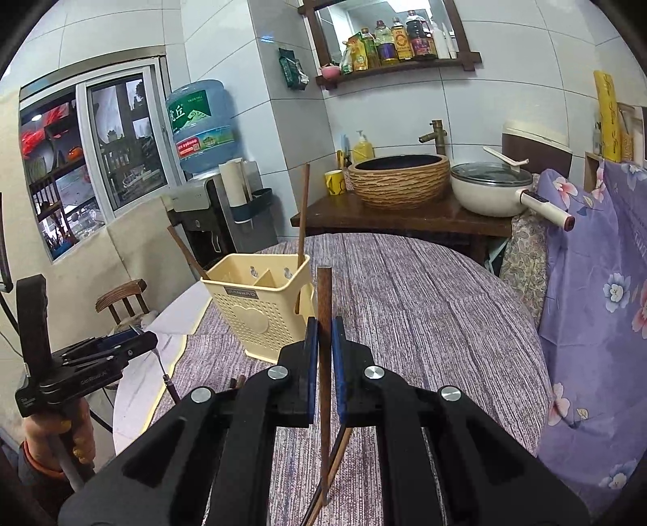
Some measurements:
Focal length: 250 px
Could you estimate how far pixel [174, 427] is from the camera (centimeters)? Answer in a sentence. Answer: From the lens, pixel [174, 427] is about 4.6 cm away.
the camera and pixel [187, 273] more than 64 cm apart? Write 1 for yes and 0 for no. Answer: 1
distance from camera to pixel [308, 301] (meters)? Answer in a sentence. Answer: Measured from the camera, pixel [308, 301] is 0.309 m away.
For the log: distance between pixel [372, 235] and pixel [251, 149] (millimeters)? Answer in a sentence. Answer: The actual distance between pixel [372, 235] and pixel [251, 149] is close to 668 mm.
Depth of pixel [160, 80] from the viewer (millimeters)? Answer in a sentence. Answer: Measured from the camera, pixel [160, 80] is 773 mm away.
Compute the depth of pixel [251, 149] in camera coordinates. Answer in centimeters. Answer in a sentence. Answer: Along the camera's viewing axis, pixel [251, 149] is 96.3 cm out.
